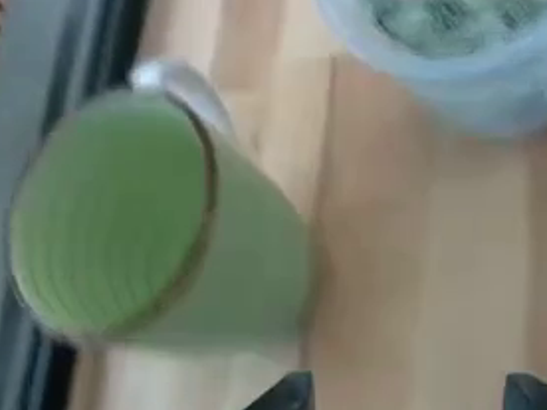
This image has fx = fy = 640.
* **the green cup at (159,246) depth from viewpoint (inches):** 9.4
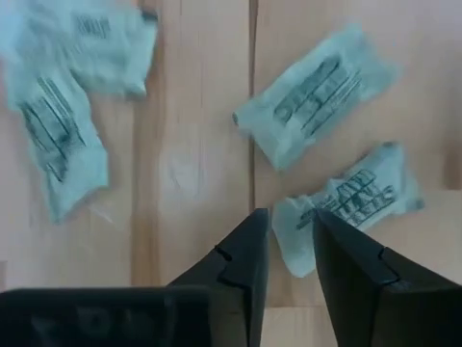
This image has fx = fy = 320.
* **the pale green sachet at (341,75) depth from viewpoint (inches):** 4.6
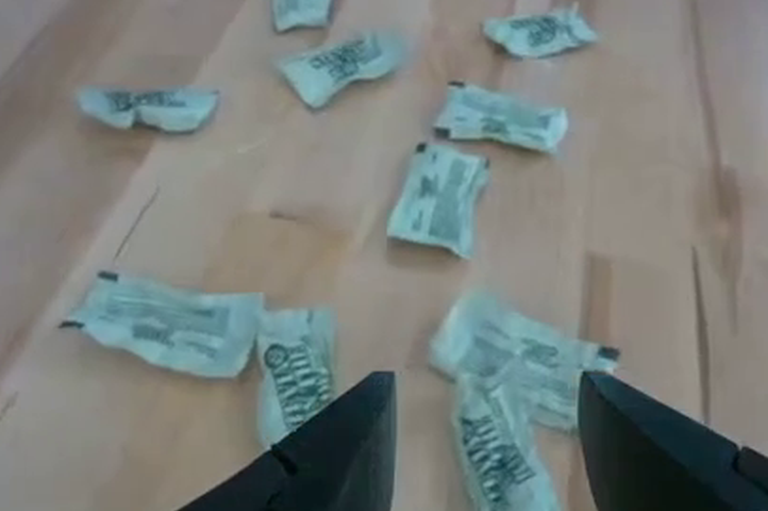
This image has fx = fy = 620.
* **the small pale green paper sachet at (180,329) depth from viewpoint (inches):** 7.8
